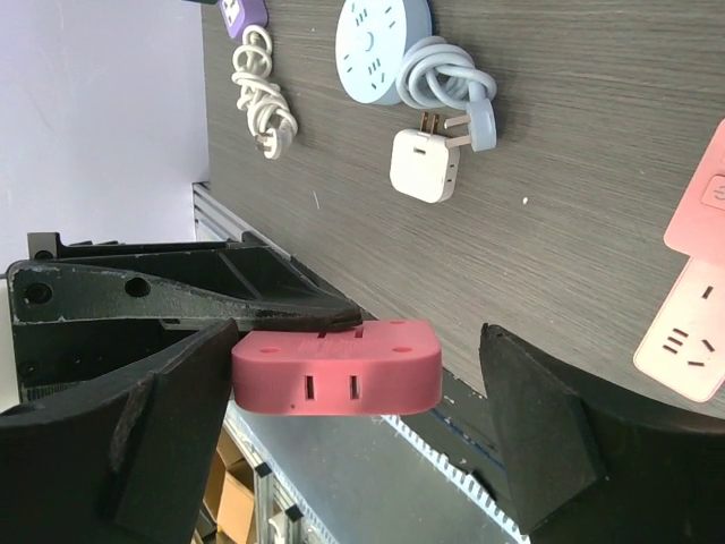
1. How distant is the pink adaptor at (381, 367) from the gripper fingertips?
3 cm
